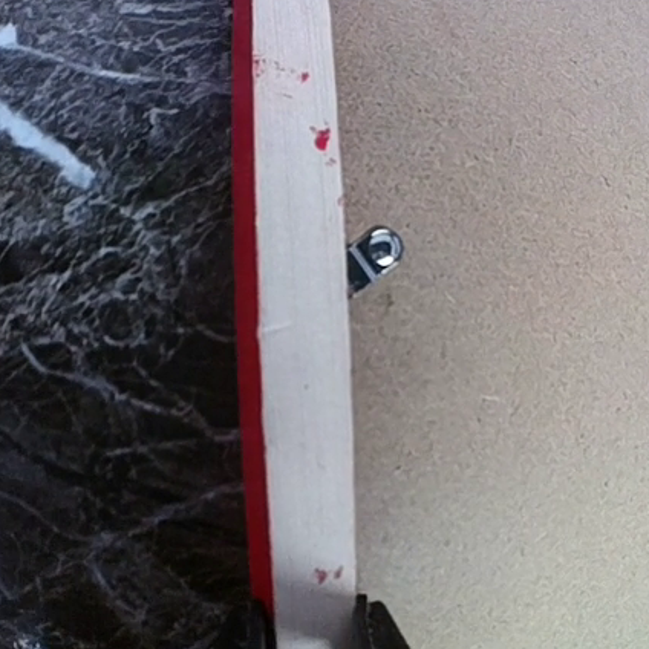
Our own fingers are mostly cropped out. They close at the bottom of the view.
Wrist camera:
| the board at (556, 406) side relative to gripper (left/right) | Right. |
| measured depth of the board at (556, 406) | 0.12 metres. |
